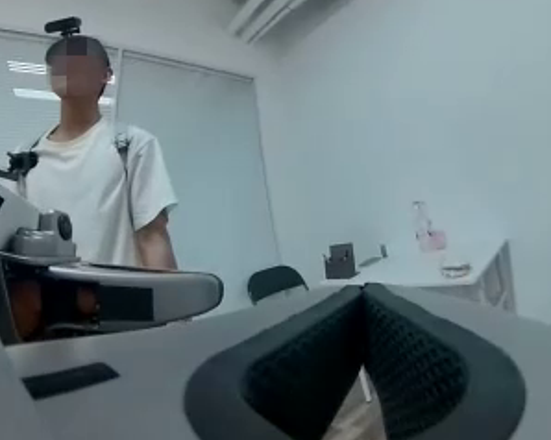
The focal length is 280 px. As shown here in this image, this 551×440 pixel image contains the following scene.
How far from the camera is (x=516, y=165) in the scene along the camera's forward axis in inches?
38.58

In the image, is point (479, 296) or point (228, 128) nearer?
point (479, 296)

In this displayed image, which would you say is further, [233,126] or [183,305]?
[233,126]

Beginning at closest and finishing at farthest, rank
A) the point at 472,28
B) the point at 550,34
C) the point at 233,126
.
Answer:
the point at 550,34 → the point at 472,28 → the point at 233,126

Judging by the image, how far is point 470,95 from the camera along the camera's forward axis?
109.0 centimetres

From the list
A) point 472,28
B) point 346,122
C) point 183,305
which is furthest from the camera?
point 346,122

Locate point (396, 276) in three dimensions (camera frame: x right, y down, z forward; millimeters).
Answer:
(508, 265, 1161)

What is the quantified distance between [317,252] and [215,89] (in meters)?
1.507

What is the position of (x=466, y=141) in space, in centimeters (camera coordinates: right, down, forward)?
(96.9, -37.2, 116.5)

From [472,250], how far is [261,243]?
1.465m

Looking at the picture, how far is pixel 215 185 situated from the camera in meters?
2.049

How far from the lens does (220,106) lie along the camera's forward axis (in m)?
2.100

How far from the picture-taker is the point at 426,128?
4.419 feet

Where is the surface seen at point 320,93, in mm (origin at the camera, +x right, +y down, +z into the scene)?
(317, -972, 2004)

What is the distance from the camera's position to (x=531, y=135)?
89.0cm

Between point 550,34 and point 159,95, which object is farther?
point 159,95

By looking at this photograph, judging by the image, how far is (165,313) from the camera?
16.9 cm

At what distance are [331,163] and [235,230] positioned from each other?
84.1 cm

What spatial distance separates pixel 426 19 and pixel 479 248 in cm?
135.4

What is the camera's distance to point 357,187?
6.023ft

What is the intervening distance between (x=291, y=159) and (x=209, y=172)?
0.702 m

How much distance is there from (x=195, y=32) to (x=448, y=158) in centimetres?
210.8

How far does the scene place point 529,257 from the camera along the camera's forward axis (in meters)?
1.008
